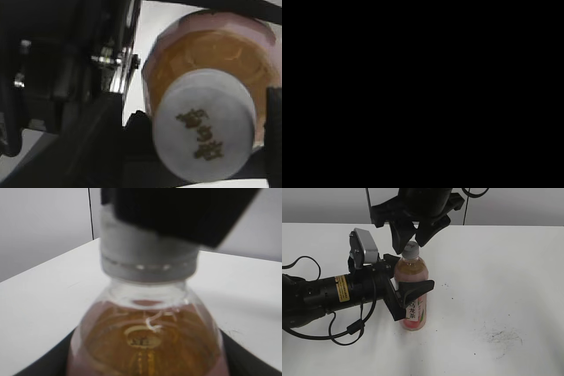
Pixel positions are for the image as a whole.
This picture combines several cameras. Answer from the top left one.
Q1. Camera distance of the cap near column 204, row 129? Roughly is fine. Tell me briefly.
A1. Roughly 0.10 metres from the viewpoint.

